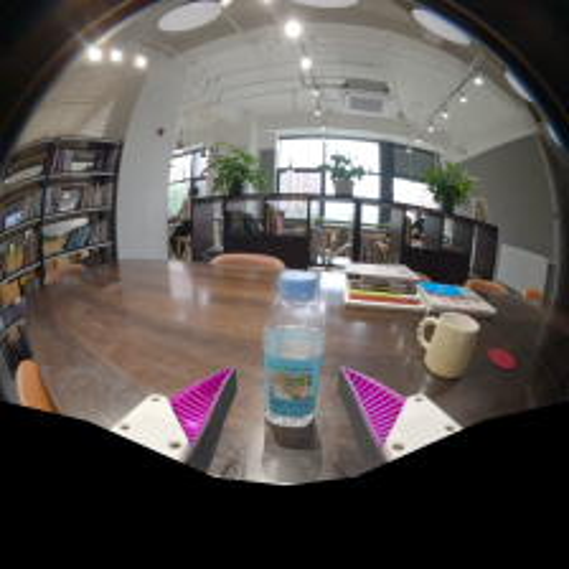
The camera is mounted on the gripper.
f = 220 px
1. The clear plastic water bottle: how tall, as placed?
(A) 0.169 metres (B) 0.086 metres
A
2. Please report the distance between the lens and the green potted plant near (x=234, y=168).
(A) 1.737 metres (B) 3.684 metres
A
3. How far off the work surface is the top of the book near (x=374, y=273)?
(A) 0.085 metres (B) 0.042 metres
A
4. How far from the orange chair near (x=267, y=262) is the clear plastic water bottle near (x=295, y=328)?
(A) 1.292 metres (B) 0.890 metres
B
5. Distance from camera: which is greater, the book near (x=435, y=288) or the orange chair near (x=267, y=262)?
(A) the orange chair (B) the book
A
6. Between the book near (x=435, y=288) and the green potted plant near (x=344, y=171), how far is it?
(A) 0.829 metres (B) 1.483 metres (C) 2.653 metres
B
